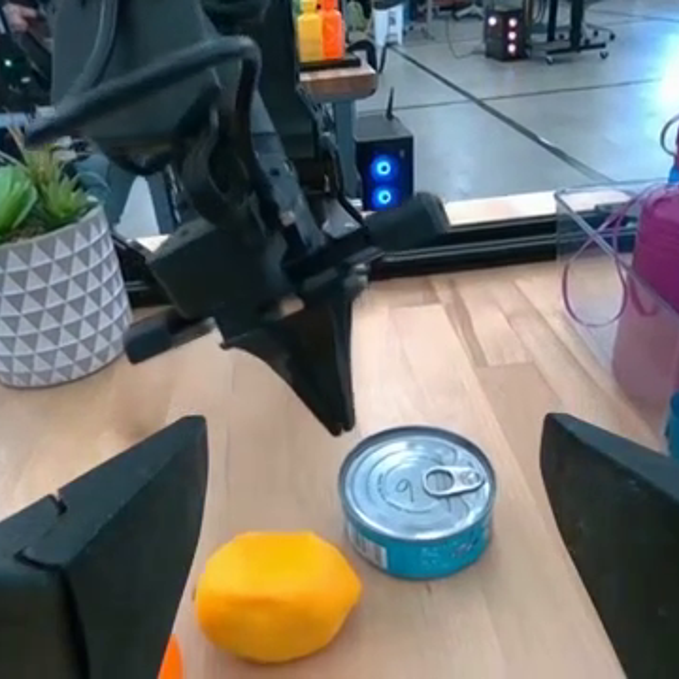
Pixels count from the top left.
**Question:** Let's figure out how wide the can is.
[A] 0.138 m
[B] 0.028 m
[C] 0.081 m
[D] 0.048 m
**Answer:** [C]

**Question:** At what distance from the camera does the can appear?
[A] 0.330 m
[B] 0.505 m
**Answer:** [A]

